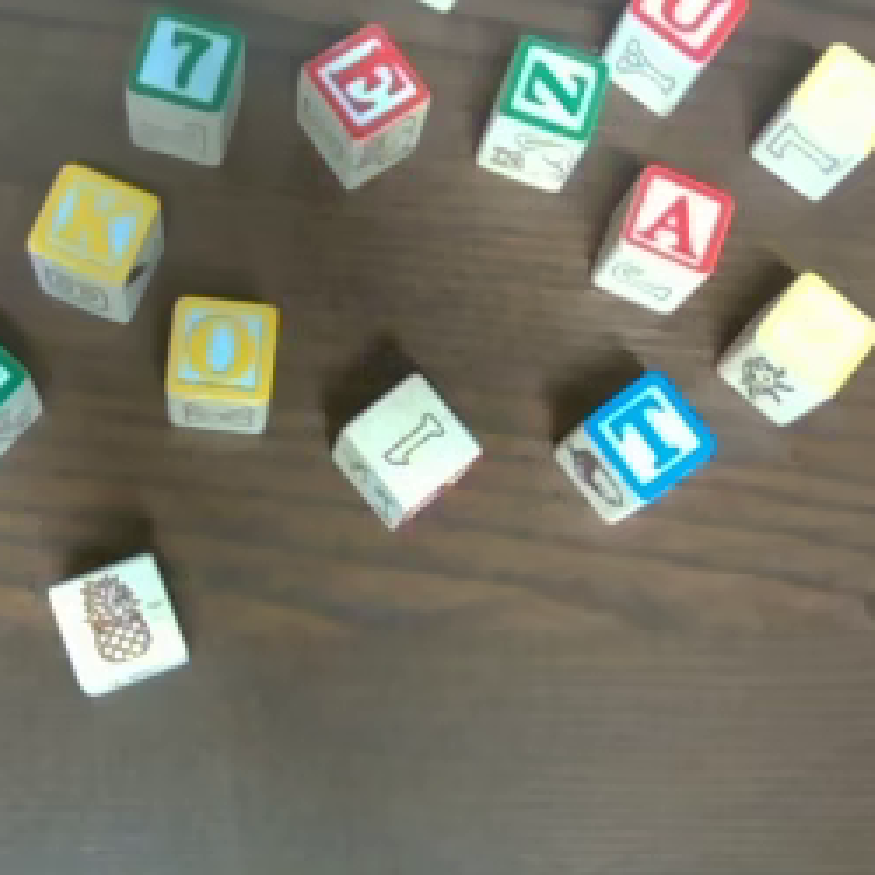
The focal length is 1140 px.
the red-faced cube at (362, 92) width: 37 millimetres
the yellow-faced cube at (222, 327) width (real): 30 millimetres
